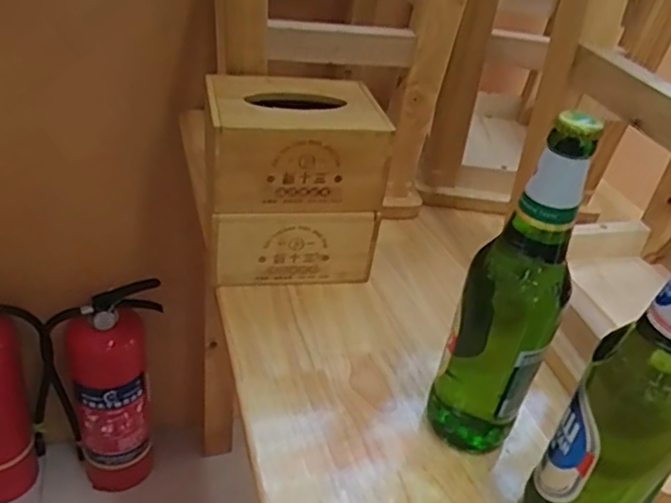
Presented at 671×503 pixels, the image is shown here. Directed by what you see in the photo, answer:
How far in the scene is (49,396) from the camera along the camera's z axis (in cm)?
111.8

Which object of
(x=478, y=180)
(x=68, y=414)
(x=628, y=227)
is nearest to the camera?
(x=628, y=227)

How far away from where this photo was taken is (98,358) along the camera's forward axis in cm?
99.9

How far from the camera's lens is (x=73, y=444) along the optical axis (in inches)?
47.49

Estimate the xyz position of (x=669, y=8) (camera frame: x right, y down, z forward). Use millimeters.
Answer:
(354, -257, 650)

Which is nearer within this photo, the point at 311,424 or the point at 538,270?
the point at 538,270

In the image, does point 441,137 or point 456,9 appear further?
point 441,137

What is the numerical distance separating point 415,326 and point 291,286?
0.422ft

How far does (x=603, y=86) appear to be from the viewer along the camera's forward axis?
19.54 inches

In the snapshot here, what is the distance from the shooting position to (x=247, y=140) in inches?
20.27

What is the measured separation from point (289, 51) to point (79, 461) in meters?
0.961

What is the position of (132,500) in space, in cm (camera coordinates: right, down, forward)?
(-38.5, 47.2, 116.3)

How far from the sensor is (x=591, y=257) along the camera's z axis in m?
0.677

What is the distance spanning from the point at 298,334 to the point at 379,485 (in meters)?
0.162

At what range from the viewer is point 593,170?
30.24 inches

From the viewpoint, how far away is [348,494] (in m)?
0.433

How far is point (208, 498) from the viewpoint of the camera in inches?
45.86

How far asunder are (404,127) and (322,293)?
8.28 inches

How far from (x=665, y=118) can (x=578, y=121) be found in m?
0.134

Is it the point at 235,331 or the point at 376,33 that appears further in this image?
the point at 376,33

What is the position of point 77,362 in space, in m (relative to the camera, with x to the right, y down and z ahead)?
(-0.426, 0.183, 1.012)

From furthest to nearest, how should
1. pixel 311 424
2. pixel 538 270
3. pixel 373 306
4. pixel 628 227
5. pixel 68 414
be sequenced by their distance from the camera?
pixel 68 414, pixel 628 227, pixel 373 306, pixel 311 424, pixel 538 270

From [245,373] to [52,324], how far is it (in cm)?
62.2
